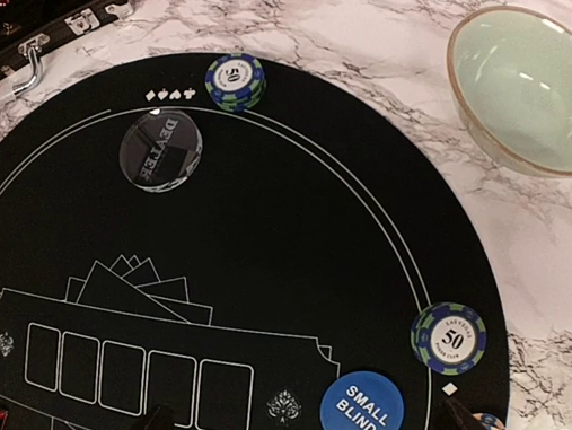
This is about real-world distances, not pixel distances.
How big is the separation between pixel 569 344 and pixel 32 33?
0.501 meters

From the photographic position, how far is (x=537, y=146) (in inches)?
8.34

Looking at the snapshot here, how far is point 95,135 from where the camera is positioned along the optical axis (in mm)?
275

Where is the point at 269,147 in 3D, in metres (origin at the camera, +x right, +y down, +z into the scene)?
(-0.011, -0.044, 0.254)

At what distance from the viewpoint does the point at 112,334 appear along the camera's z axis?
0.232 metres

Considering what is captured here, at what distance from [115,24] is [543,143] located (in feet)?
1.197

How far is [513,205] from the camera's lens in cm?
22.8

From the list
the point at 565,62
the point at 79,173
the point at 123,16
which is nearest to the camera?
the point at 565,62

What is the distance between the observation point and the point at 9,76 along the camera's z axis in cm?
31.8

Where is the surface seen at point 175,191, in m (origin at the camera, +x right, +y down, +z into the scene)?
(-0.074, -0.016, 0.253)

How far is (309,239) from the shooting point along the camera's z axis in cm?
23.4

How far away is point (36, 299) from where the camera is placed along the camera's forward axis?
9.65 inches

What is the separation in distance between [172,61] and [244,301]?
7.66 inches

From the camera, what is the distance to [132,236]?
0.248m

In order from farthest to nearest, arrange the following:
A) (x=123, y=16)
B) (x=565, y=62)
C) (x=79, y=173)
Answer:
(x=123, y=16), (x=79, y=173), (x=565, y=62)

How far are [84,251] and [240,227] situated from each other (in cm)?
11.7

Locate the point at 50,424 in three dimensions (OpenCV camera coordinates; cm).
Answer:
(-17.3, 14.9, 21.8)

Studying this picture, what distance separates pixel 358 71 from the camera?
0.266 meters

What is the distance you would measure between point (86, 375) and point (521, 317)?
289mm

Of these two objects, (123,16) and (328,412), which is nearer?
(328,412)

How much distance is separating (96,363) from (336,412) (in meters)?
0.159

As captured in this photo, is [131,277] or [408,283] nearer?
[408,283]

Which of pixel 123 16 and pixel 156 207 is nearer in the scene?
pixel 156 207
